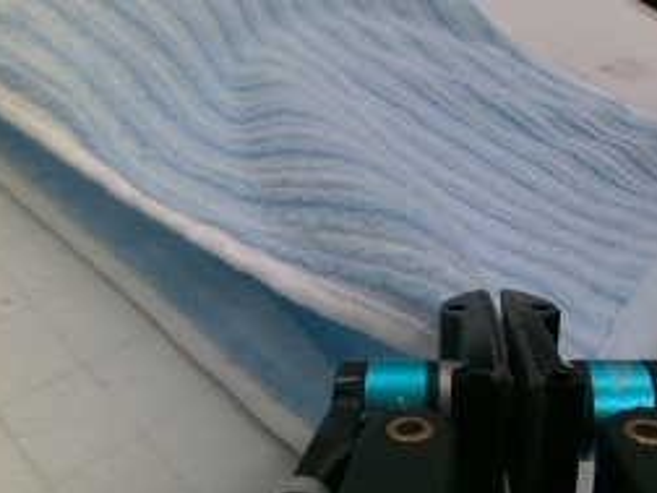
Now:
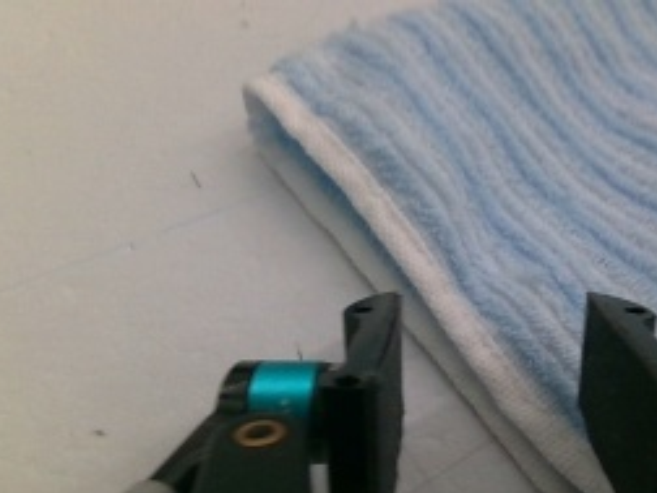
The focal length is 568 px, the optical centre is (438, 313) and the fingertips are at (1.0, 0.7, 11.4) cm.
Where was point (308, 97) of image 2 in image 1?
out of view
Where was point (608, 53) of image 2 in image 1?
[233, 35]
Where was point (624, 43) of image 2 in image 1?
[245, 31]
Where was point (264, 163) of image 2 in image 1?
out of view
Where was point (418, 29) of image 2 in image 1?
[54, 4]
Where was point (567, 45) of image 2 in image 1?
[197, 19]
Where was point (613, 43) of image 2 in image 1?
[237, 28]
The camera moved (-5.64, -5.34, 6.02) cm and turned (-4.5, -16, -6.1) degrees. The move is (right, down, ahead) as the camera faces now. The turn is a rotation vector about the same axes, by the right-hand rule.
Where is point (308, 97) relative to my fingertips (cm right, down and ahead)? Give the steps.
In image 1: out of view, so can't triangulate
Estimated depth ≈ 14.7 cm
Right of the camera = (x - centre x) × depth / focal length = (308 - 438) × 14.7 / 568 = -3.4 cm
Down from the camera = (y - centre y) × depth / focal length = (97 - 313) × 14.7 / 568 = -5.6 cm
From the fingertips = (right, down, depth) - fingertips = (-3.4, -5.6, 14.7) - (1.0, 0.7, 11.4) = (-4.4, -6.3, 3.3) cm
Would the fingertips close on that exact spot? no
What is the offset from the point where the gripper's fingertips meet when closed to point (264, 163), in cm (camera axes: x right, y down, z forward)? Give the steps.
In image 1: out of view, so can't triangulate
Estimated depth ≈ 14.9 cm
Right of the camera = (x - centre x) × depth / focal length = (264 - 438) × 14.9 / 568 = -4.6 cm
Down from the camera = (y - centre y) × depth / focal length = (163 - 313) × 14.9 / 568 = -3.9 cm
From the fingertips = (right, down, depth) - fingertips = (-4.6, -3.9, 14.9) - (1.0, 0.7, 11.4) = (-5.6, -4.6, 3.5) cm
Would the fingertips close on that exact spot? no
